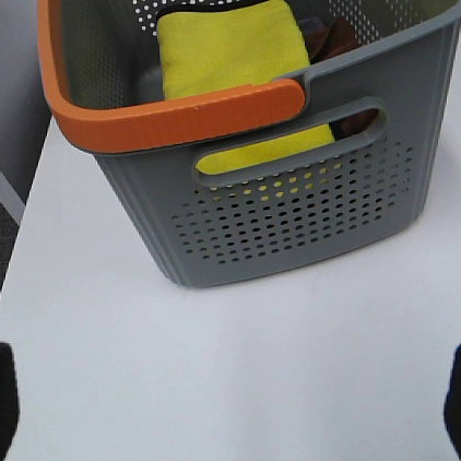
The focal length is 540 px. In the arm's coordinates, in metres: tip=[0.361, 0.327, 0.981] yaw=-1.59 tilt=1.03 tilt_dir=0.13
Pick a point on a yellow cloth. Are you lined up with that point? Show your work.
Yellow cloth: at (232, 49)
Where the gripper would land if lowered straight down: below the picture
Error right in the picture ≈ -0.040 m
Error up in the picture ≈ 0.395 m
Picture right, in the arm's axes = (cos(yaw), sin(yaw)) = (cos(-1.59), sin(-1.59)) = (-0.019, -1.000)
Picture up, in the arm's axes = (-sin(yaw), cos(yaw)) = (1.000, -0.019)
Move = error right × picture right + error up × picture up = -0.040 × (-0.019, -1.000) + 0.395 × (1.000, -0.019) = (0.396, 0.032) m
Goal = tip + move = (0.361, 0.327) + (0.396, 0.032) = (0.757, 0.359) m
Distance to move = √(0.396² + 0.032²) = 0.397 m
Lined up (within 0.02 m)? 0.397 ≥ 0.02, so no
